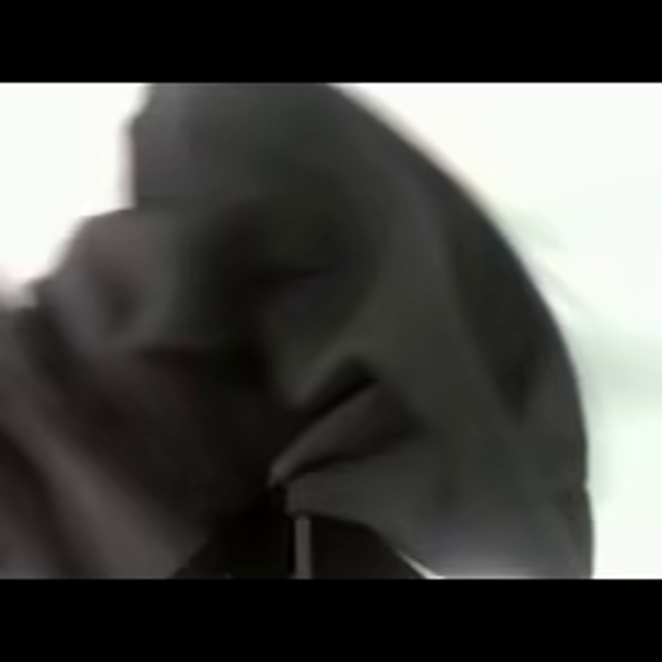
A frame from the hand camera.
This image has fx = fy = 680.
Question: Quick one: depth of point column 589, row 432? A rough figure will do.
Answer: 6 inches.

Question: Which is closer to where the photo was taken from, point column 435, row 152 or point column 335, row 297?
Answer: Point column 435, row 152.

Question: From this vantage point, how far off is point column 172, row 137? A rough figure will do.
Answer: 8 inches.

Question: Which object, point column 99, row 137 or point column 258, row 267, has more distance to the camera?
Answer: Point column 99, row 137.

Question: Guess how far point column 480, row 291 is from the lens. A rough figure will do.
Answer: 6 inches.

